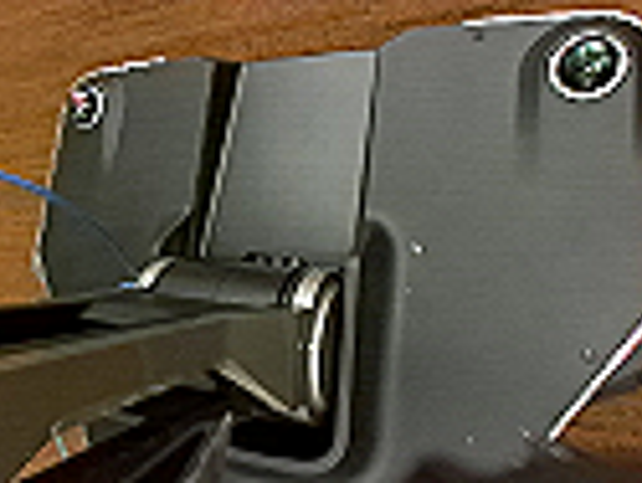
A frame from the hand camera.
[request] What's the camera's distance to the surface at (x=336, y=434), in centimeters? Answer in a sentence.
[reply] From the lens, the surface at (x=336, y=434) is about 37.9 centimeters away.
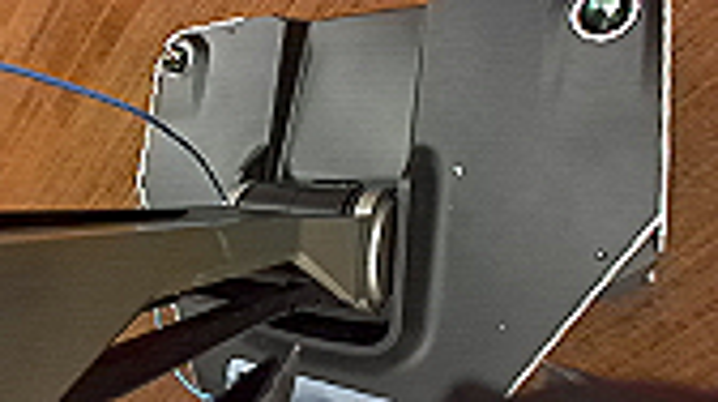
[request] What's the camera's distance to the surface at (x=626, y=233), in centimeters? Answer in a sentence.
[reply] From the lens, the surface at (x=626, y=233) is about 34.9 centimeters away.
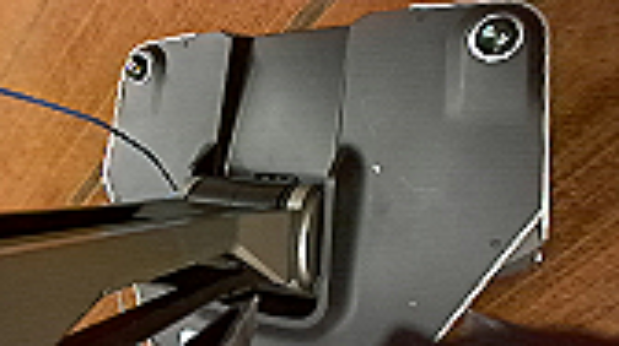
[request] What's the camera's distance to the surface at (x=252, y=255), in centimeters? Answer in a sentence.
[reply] From the lens, the surface at (x=252, y=255) is about 29.7 centimeters away.
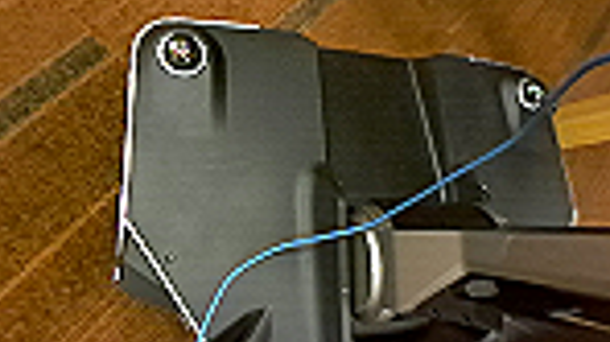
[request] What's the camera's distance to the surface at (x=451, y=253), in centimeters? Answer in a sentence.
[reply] From the lens, the surface at (x=451, y=253) is about 29.9 centimeters away.
